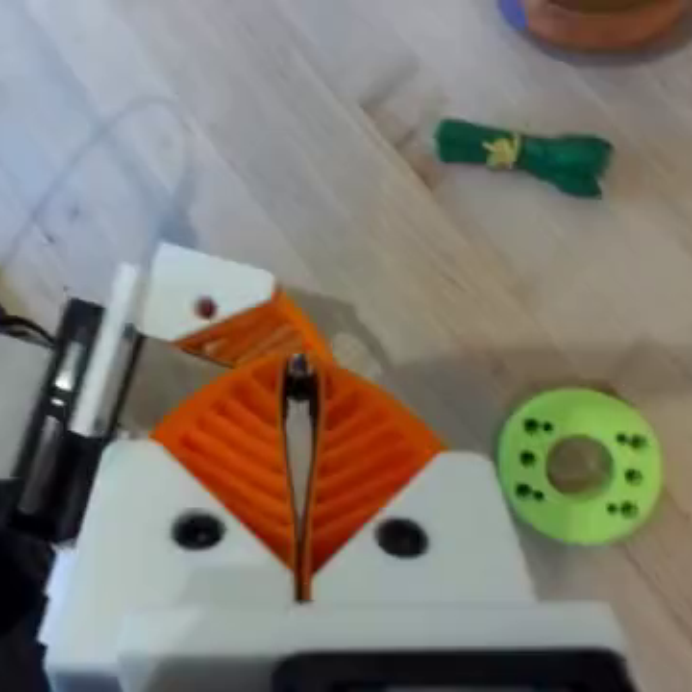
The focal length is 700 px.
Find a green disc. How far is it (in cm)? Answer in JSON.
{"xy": [589, 518], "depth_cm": 40.6}
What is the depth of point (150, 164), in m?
0.486
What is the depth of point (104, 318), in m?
0.285
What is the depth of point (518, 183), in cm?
43.2
